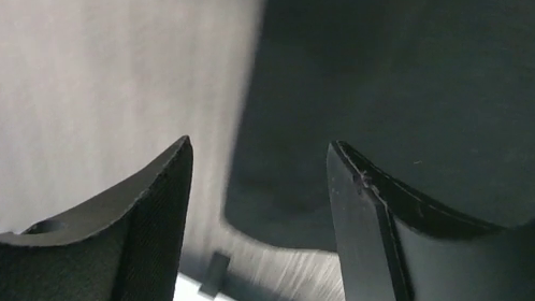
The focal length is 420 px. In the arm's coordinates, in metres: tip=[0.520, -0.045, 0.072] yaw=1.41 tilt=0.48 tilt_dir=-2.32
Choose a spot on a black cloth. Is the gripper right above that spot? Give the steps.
Black cloth: at (444, 27)
Spot straight below the gripper: (309, 72)
Error right in the image: about 0.050 m
Error up in the image: about 0.032 m
Image right, in the arm's axes = (cos(yaw), sin(yaw)) = (cos(1.41), sin(1.41)) = (0.160, 0.987)
Image up, in the arm's axes = (-sin(yaw), cos(yaw)) = (-0.987, 0.160)
Move = error right * image right + error up * image up = 0.050 * (0.160, 0.987) + 0.032 * (-0.987, 0.160) = (-0.024, 0.054) m
New position = tip + move = (0.520, -0.045) + (-0.024, 0.054) = (0.496, 0.009) m
Distance to move = sqrt((-0.024)^2 + 0.054^2) = 0.059 m
Lined up (within 0.02 m)? 0.059 >= 0.02, so no
